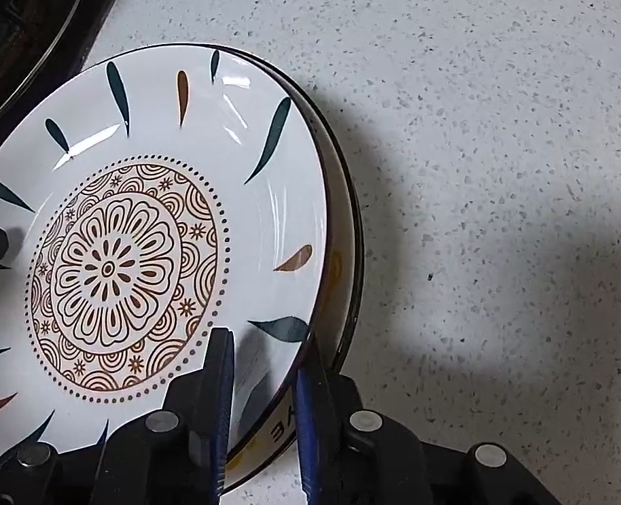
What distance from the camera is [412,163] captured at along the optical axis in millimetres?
160

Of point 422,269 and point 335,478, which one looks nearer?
point 335,478

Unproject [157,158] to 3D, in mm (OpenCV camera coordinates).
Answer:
(-68, -42, 175)

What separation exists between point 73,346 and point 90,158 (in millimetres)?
96

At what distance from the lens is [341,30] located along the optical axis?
18.6 centimetres

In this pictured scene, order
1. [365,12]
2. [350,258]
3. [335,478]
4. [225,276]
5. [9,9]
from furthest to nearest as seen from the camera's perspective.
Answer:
1. [9,9]
2. [365,12]
3. [225,276]
4. [350,258]
5. [335,478]

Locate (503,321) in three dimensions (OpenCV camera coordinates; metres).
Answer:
(0.071, 0.025, 0.140)

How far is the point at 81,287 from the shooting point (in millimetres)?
169

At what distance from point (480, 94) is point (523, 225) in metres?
0.058

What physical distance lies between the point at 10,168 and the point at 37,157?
1.9cm

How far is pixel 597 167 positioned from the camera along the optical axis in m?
0.142

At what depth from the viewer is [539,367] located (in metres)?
0.130

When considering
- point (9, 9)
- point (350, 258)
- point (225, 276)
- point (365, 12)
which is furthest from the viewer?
point (9, 9)

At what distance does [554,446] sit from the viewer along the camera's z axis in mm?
121

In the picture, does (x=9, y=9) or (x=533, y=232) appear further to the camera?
(x=9, y=9)

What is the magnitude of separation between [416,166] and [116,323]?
13.7 cm

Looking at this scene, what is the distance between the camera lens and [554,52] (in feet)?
0.513

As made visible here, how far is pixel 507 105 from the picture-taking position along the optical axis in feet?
0.512

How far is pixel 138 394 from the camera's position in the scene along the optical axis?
0.477ft

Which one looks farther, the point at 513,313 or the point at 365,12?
the point at 365,12

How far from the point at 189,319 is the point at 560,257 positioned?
0.467 ft

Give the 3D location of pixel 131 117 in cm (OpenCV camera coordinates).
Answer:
(-8.5, -6.5, 18.1)

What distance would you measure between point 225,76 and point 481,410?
0.158 meters
